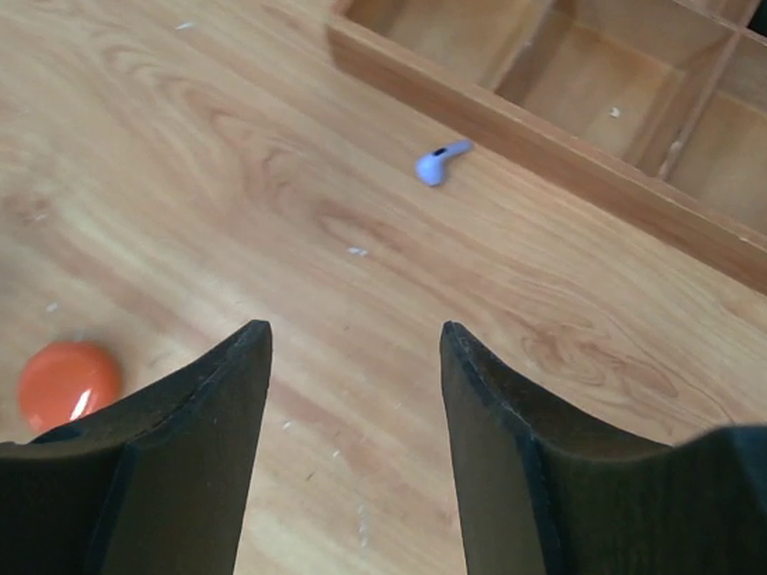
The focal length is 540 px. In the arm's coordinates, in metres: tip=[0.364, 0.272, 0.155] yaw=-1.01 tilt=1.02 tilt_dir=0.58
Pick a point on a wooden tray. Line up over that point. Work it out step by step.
Wooden tray: at (600, 60)
Where the gripper would land: (373, 343)
Offset right in the picture ≈ 0.123 m
Offset up in the picture ≈ 0.153 m
Picture right, in the arm's axes = (cos(yaw), sin(yaw)) = (cos(-1.01), sin(-1.01)) = (0.532, -0.847)
Picture up, in the arm's axes = (-sin(yaw), cos(yaw)) = (0.847, 0.532)
Move = offset right × picture right + offset up × picture up = 0.123 × (0.532, -0.847) + 0.153 × (0.847, 0.532) = (0.195, -0.023) m
New position = tip + move = (0.364, 0.272) + (0.195, -0.023) = (0.559, 0.249) m
Length of the move = √(0.195² + (-0.023)²) = 0.196 m
Lined up to begin with (within 0.02 m)? 0.196 ≥ 0.02, so no
